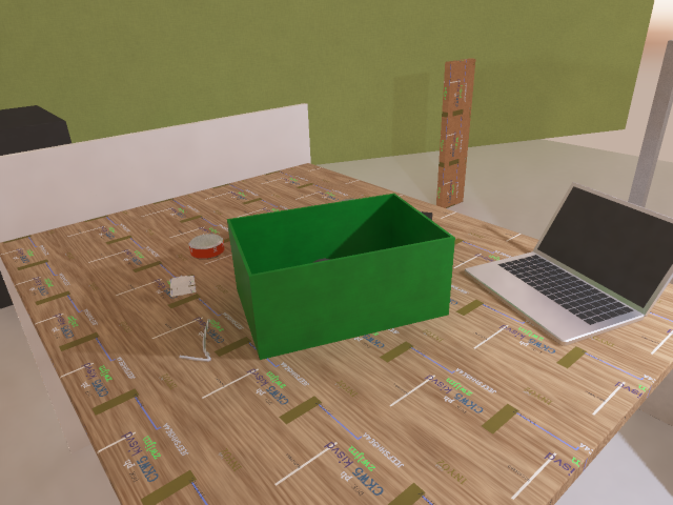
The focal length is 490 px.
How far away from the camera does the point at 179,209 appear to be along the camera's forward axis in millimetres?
1539

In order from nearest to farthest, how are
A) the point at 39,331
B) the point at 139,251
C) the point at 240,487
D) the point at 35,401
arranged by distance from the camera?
the point at 240,487 < the point at 39,331 < the point at 139,251 < the point at 35,401

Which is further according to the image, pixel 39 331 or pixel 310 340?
pixel 39 331

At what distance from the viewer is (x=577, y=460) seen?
0.660 metres

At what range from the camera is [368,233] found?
1.135 meters

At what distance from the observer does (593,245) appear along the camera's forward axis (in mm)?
1055

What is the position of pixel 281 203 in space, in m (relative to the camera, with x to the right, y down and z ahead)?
(-0.175, -0.155, 1.560)

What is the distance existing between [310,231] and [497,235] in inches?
20.85

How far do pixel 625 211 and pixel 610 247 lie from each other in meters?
0.079

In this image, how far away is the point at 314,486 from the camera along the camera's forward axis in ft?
2.089

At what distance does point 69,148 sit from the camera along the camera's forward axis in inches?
54.89

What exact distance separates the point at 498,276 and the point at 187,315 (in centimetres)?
67.2

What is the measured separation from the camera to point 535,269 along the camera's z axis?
1100mm

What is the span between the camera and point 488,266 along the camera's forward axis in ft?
3.681

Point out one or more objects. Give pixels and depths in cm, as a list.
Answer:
- can [206, 246]: 121.3 cm
- card [182, 285]: 111.2 cm
- laptop [587, 267]: 105.4 cm

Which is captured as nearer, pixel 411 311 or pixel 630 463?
pixel 411 311

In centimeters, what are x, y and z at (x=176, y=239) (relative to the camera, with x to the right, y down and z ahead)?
(-43.8, -3.6, 134.1)

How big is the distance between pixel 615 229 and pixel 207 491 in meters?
0.915
